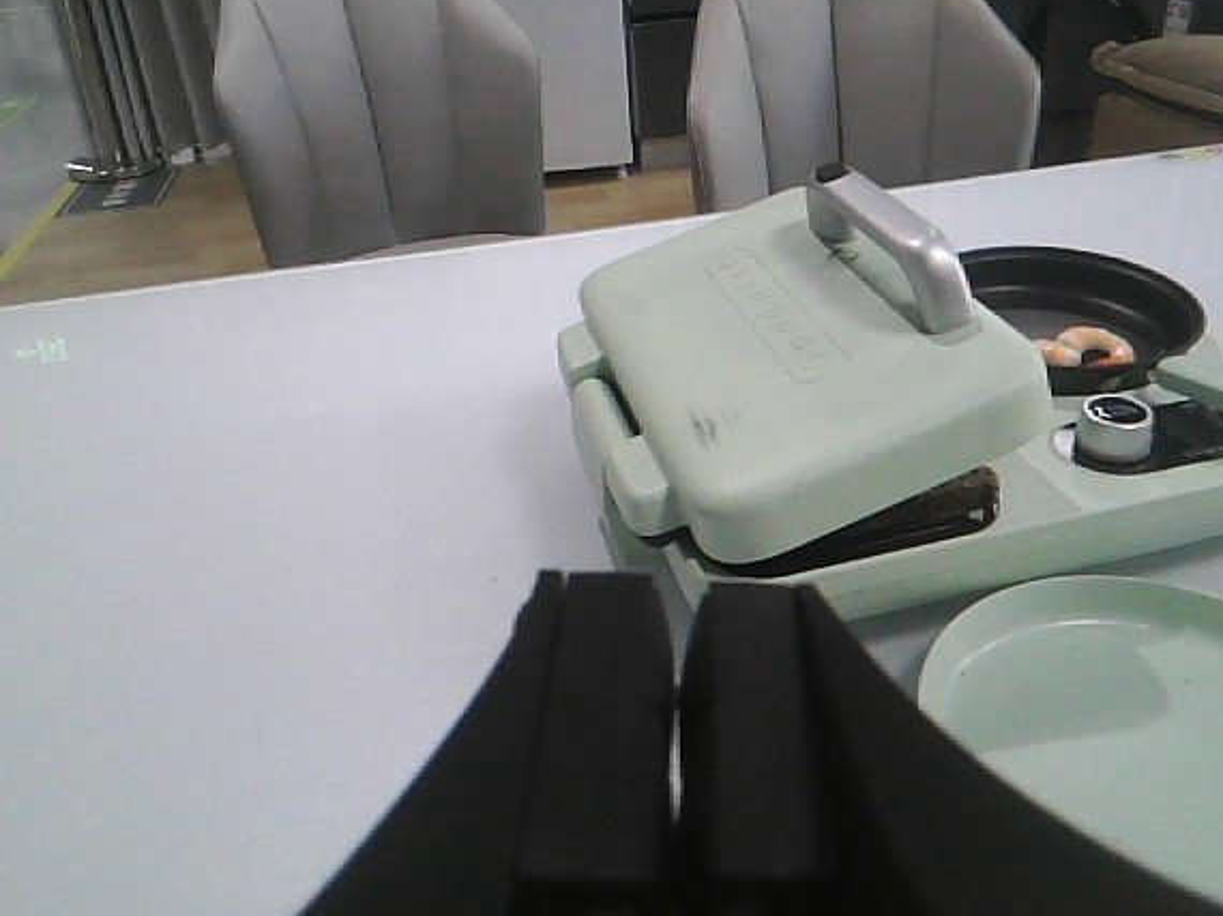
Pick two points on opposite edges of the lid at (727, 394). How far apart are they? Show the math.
Actual span ≈ 19.9 cm
Opposite edges: (583, 458), (966, 289)
Span in pixels = √((966 - 583)² + (458 - 289)²) = 419 px
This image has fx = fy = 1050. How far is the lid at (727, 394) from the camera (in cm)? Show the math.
Depth = focal length · actual span / span in pixels = 1050 · 19.9 / 419 = 49.9 cm
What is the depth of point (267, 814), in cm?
41.6
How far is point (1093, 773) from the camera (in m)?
0.410
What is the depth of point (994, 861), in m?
0.066
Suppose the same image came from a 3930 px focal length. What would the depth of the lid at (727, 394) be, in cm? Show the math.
Depth = focal length · actual span / span in pixels = 3930 · 19.9 / 419 = 186.7 cm
